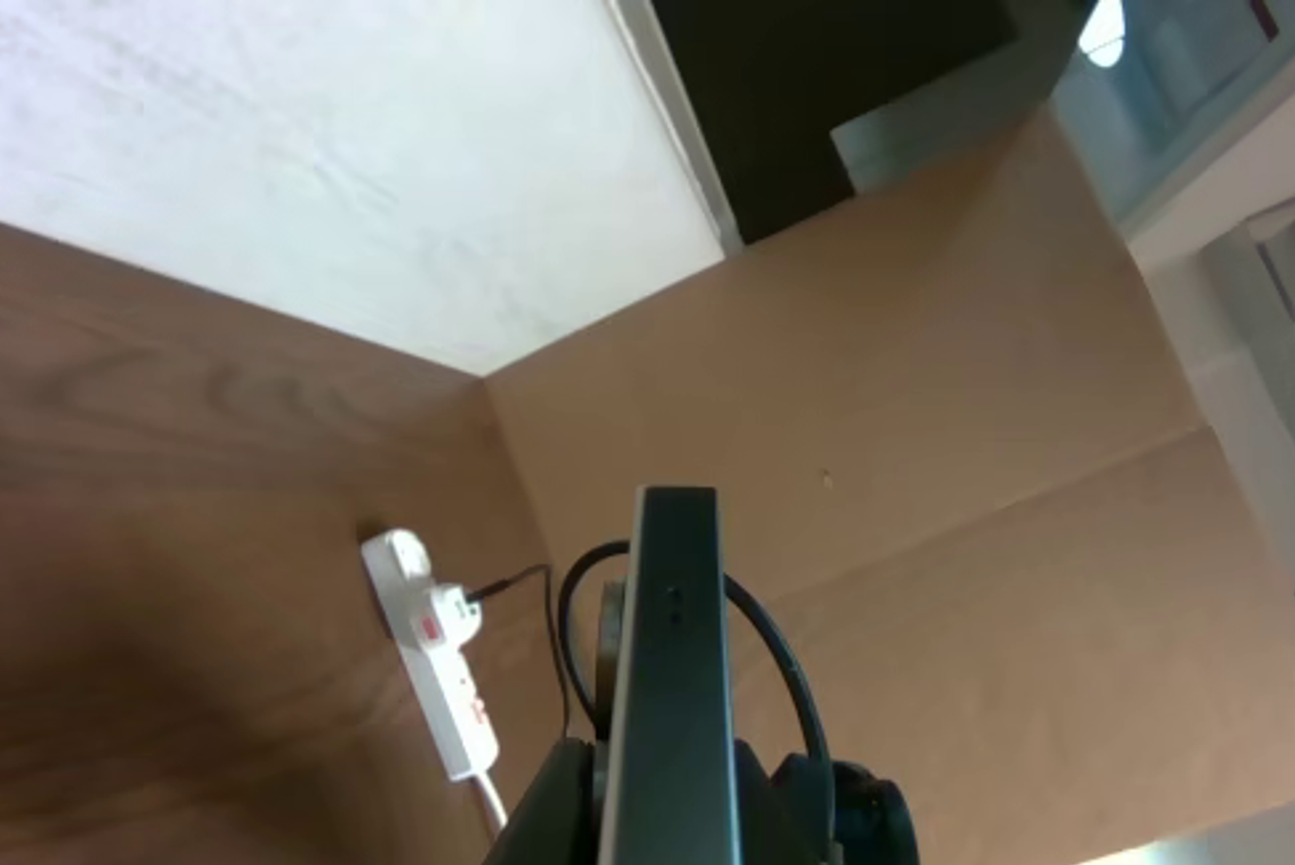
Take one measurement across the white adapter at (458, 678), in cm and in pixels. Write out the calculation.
Actual span ≈ 20.6 cm
Edge pixels: (399, 530), (492, 762)
Apparent span = √((492 − 399)² + (762 − 530)²) = 250 px
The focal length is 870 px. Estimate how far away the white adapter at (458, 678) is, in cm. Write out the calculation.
Depth = focal length × actual span ÷ apparent span = 870 × 20.6 ÷ 250 = 71.7 cm
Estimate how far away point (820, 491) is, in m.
1.02
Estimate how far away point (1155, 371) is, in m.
0.93
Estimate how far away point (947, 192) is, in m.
0.99
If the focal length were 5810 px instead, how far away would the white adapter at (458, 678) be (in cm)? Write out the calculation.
Depth = focal length × actual span ÷ apparent span = 5810 × 20.6 ÷ 250 = 478.7 cm
